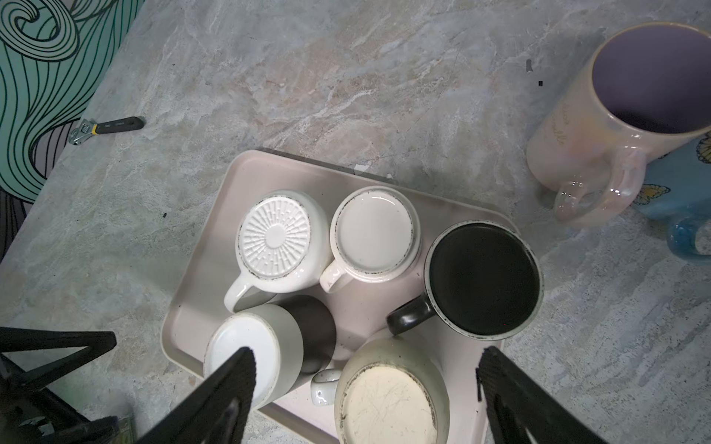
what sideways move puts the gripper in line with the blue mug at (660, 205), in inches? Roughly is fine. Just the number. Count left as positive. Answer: -11
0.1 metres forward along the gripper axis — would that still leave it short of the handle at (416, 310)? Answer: no
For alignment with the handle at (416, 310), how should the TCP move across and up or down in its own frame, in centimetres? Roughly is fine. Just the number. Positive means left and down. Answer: [-4, 6]
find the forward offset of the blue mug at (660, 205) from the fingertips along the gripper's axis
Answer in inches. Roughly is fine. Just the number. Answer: 6
